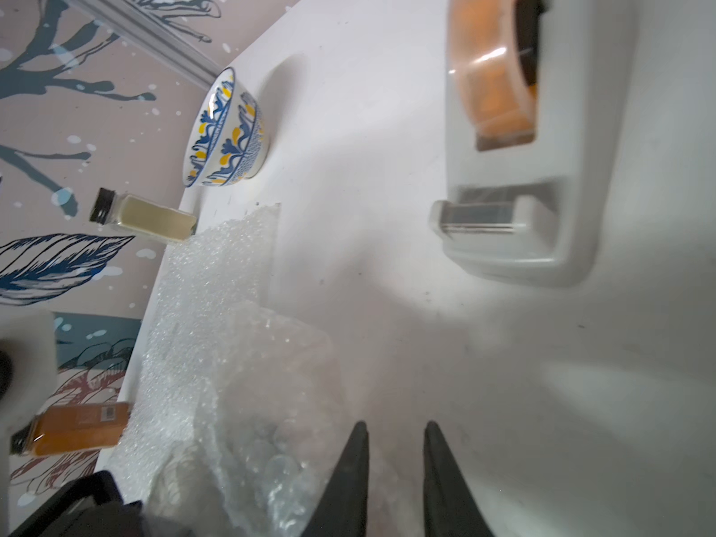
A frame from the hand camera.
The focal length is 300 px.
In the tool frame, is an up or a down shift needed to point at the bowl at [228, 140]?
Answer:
It's up in the gripper's frame.
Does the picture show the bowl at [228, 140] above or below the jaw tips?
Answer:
The bowl at [228, 140] appears above the jaw tips in the picture.
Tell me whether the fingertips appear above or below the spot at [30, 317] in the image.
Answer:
The fingertips appear below the spot at [30, 317] in the image.
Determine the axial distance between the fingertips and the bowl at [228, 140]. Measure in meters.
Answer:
0.232 meters more.
